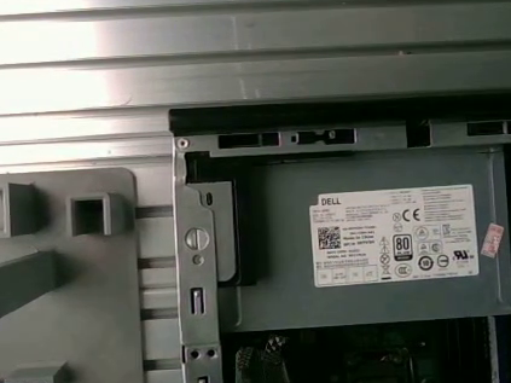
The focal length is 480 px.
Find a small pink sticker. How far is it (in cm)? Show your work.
Pixel: (493, 237)
Endpoints: (487, 256), (497, 225)
Span in the image = √((497 − 487)² + (256 − 225)²) = 33 px
True span ≈ 1.5 cm
Depth = focal length × true span ÷ span in the image = 480 × 1.5 ÷ 33 = 21.8 cm
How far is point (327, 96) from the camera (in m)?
0.38
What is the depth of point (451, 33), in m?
0.38
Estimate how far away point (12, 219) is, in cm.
33.3
